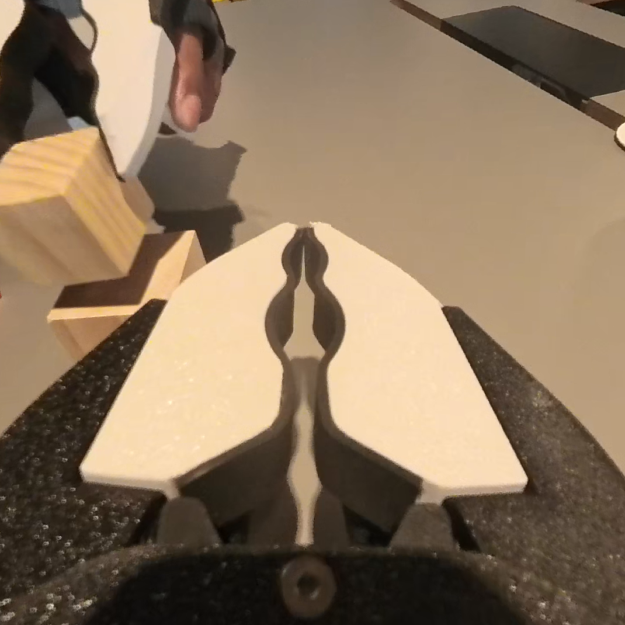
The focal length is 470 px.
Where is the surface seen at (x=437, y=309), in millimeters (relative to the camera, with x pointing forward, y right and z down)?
(93, 24, -1)

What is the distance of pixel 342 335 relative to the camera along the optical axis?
0.09 m

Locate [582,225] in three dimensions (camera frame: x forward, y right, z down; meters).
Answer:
(0.262, 0.151, -0.051)

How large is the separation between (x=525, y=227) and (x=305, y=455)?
7.06 inches

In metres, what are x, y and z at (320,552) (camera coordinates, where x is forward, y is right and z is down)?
(0.055, 0.001, 0.025)

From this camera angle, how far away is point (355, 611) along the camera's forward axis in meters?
0.05

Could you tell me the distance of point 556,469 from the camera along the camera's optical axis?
67 millimetres

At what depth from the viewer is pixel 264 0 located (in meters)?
0.67

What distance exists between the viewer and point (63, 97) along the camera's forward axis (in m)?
0.21

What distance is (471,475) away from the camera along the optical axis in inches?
2.63

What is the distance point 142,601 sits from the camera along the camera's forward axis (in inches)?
2.00

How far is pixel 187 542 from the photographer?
58 mm

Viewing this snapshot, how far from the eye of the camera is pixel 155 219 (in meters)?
0.31
